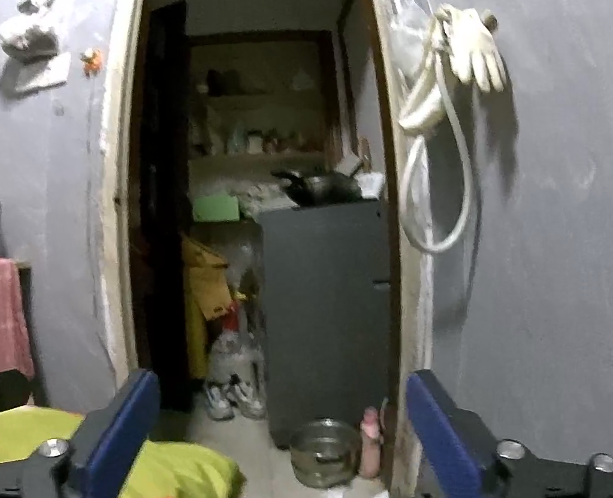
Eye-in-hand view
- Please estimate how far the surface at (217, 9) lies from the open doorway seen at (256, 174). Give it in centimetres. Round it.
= 103
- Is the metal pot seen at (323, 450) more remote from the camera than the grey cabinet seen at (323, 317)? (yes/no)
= No.
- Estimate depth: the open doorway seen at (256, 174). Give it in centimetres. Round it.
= 208
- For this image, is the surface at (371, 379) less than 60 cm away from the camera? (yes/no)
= No.
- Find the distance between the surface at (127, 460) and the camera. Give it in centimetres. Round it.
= 8
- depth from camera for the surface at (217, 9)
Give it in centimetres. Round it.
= 175
